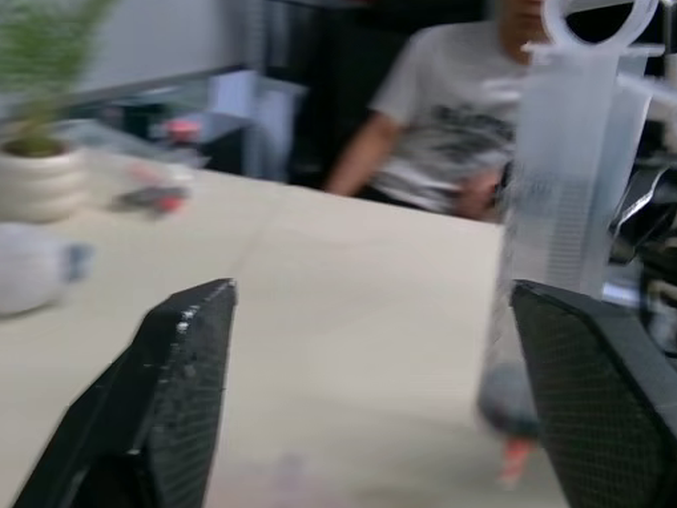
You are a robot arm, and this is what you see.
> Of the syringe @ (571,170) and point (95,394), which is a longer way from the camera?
The syringe @ (571,170) is the more distant one.
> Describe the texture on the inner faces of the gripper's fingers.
The inner faces of the black fingers have a fine, grid-like mesh texture.
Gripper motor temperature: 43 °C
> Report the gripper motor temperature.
43 °C
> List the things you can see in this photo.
A potted plant, a person, a large clear syringe, a pale table, some blurry red and grey items, a rounded white object and two black gripper fingers are in view.
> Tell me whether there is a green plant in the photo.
Yes, there is a green plant at the upper left.
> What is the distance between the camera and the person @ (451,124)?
1198 mm.
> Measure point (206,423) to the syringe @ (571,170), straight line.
Roughly 172 mm in a straight line.
